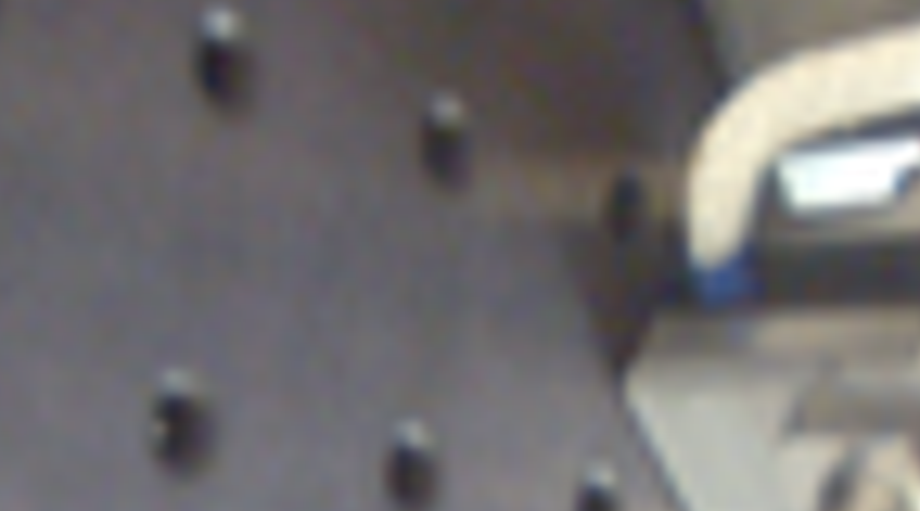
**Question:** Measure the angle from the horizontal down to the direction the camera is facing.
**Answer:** 54°

